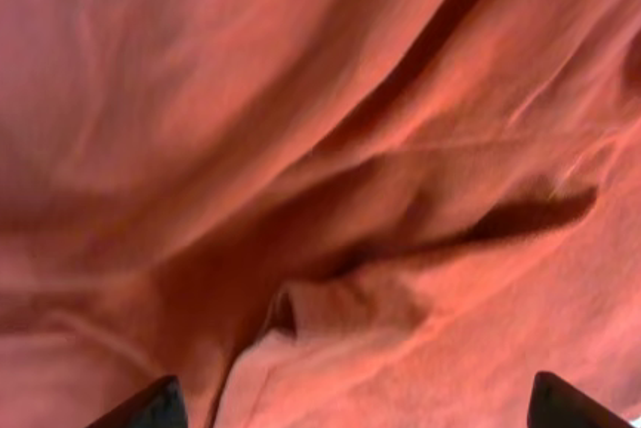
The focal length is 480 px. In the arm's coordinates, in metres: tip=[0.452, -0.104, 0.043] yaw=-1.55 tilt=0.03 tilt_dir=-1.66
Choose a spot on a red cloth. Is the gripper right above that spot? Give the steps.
Red cloth: at (416, 178)
Going straight down, the gripper lands at: (353, 290)
Gap right in the image ~ 0.017 m
Gap up in the image ~ 0.030 m
Image right, in the arm's axes = (cos(yaw), sin(yaw)) = (cos(-1.55), sin(-1.55)) = (0.021, -1.000)
Image up, in the arm's axes = (-sin(yaw), cos(yaw)) = (1.000, 0.021)
Move = gap right * image right + gap up * image up = 0.017 * (0.021, -1.000) + 0.030 * (1.000, 0.021) = (0.030, -0.016) m
New position = tip + move = (0.452, -0.104) + (0.030, -0.016) = (0.482, -0.120) m
Length of the move = sqrt(0.030**2 + (-0.016)**2) = 0.034 m
Lined up (within 0.02 m)? 0.034 >= 0.02, so no
